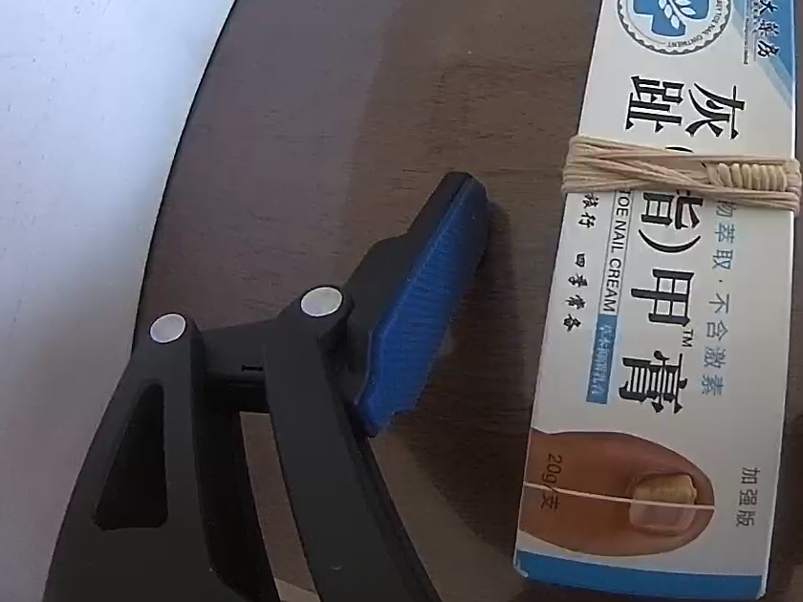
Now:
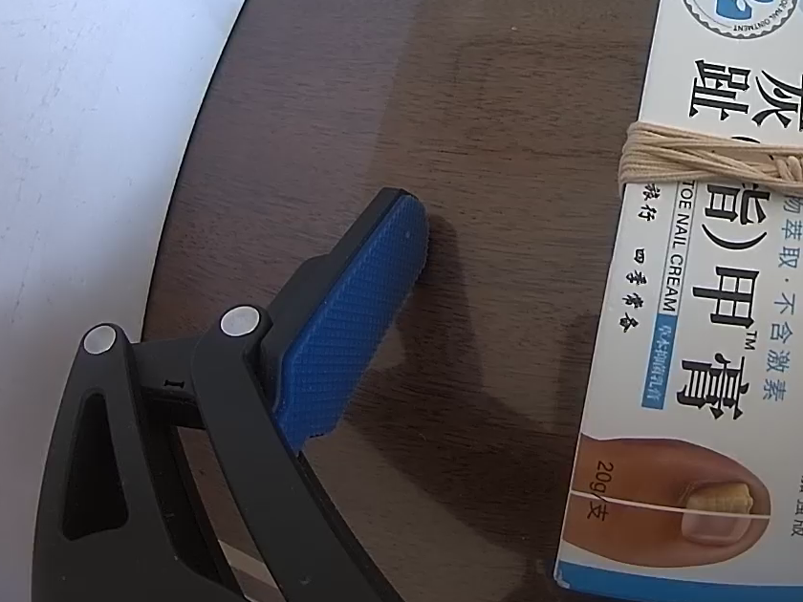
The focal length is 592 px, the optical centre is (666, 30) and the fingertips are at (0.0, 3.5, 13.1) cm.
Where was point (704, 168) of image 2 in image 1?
[639, 177]
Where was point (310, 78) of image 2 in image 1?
[283, 106]
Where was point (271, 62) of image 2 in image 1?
[247, 91]
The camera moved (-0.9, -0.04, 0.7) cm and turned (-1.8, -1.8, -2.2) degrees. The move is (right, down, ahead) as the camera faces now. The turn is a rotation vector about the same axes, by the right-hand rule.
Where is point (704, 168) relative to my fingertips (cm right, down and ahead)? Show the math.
Match in image 1: (639, 177)
Lens distortion: small
Corrected for the turn = (639, 177) rotated by (1.8, 1.8, 2.2) degrees = (653, 156)
Shift in x = 653 - 704 = -51 px
Pixels from centre = 653 - 666 = -13 px
Depth = (focal length · move right - pixels from centre · move ahead) / shift = (592 · (-0.9) - (-13) · 0.7) / (-51) = (-532.8 - (-9.1)) / (-51) = -523.7 / (-51) = 10.3 cm
Right of the camera = (x - centre x) · depth / focal length = (704 - 666) · 10.3 / 592 = 0.7 cm
Down from the camera = (y - centre y) · depth / focal length = (168 - 30) · 10.3 / 592 = 2.4 cm
Offset = (right, down, depth) - fingertips = (0.7, 2.4, 10.3) - (0.0, 3.5, 13.1) = (0.7, -1.1, -2.8) cm
Would closing now pinch that exact spot? maybe
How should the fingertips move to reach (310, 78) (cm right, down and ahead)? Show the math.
Match in image 1: (283, 106)
Lens distortion: too large to triangulate
Estimated depth ≈ 13.7 cm
Right of the camera ≈ -9.5 cm
Down from the camera ≈ 1.3 cm
Offset = (right, down, depth) - fingertips = (-9.5, 1.3, 13.7) - (0.0, 3.5, 13.1) = (-9.5, -2.2, 0.6) cm
Would closing now pinch that exact spot? no
